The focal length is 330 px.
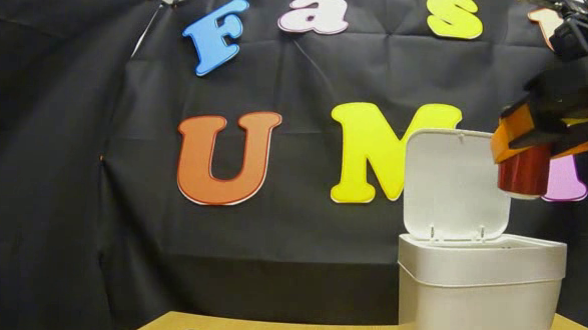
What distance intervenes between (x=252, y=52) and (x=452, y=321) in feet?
3.039

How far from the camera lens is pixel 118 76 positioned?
35.22 inches

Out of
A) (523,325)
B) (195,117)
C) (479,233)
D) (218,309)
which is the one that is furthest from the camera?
(195,117)

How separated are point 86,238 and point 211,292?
403 millimetres

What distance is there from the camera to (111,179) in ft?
2.683

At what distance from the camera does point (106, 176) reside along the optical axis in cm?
81.9

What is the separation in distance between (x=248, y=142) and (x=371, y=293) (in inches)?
20.66

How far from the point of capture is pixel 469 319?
0.242 metres

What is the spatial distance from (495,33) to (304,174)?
2.629 ft

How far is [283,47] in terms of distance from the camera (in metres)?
0.917

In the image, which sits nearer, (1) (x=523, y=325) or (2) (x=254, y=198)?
(1) (x=523, y=325)

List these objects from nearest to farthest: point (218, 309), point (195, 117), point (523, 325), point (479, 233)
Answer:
point (523, 325) → point (479, 233) → point (218, 309) → point (195, 117)

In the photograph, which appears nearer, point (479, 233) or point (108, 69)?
point (479, 233)

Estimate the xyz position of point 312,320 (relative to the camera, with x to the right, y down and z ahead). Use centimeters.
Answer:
(3.2, 41.3, 67.0)

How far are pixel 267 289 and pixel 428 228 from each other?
0.442 m

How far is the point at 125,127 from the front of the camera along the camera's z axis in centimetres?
86.3

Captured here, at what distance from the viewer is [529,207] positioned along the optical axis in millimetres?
693

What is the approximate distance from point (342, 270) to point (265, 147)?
1.299ft

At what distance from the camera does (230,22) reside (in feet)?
3.183

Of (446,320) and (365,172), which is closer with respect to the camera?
(446,320)

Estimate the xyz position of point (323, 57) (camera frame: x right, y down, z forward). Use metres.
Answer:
(0.070, -0.359, 0.884)

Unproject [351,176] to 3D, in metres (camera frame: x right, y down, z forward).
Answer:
(0.137, 0.030, 0.767)

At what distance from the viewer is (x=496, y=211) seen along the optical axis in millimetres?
421
